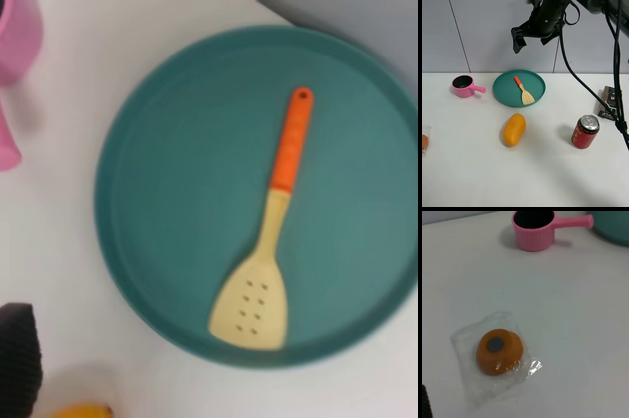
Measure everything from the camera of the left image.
Input: Can you tell whether the plate seen at column 160, row 174 is broader than 30 cm?
Output: No
Input: distance from camera to the spatula seen at column 268, row 236? Round it.
Output: 34 cm or so.
Input: How far into the scene is the plate seen at column 160, row 174, counting from the camera? Round it.
Output: About 36 cm from the camera.
